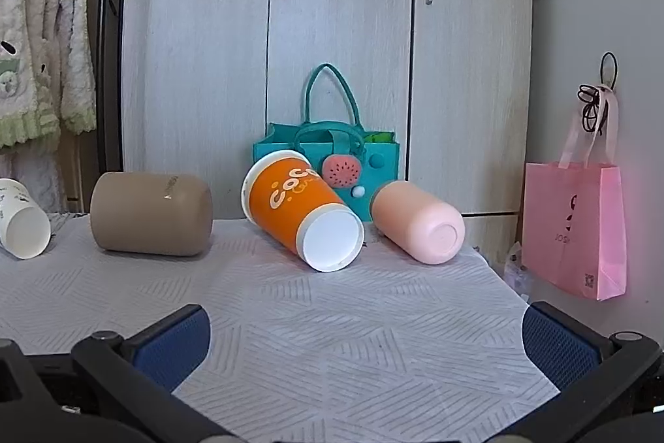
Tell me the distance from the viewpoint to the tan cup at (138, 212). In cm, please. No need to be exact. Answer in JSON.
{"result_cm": 40}
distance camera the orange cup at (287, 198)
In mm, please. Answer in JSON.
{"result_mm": 440}
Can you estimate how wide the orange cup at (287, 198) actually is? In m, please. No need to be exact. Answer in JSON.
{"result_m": 0.07}
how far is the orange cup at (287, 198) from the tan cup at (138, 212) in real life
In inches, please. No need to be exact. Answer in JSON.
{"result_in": 5}
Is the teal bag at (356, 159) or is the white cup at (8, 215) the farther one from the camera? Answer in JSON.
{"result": "teal bag"}
